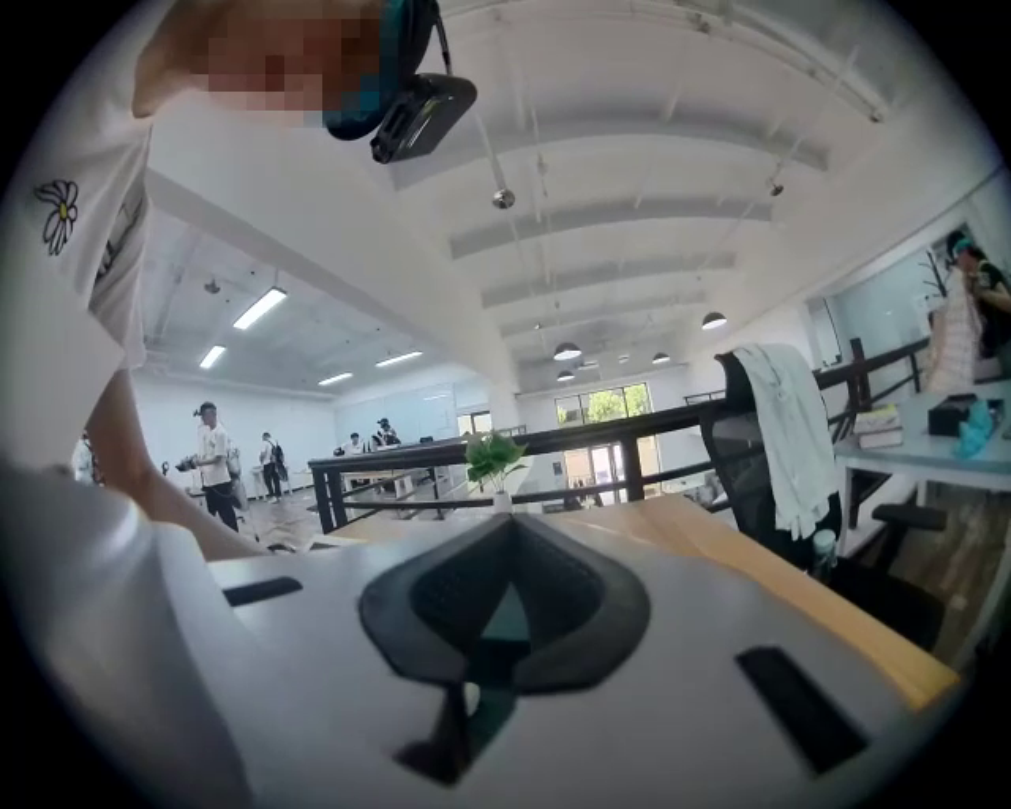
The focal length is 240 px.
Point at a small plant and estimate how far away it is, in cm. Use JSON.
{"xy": [493, 454], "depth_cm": 56.7}
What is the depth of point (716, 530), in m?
0.383
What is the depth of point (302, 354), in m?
4.767
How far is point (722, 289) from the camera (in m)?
4.180
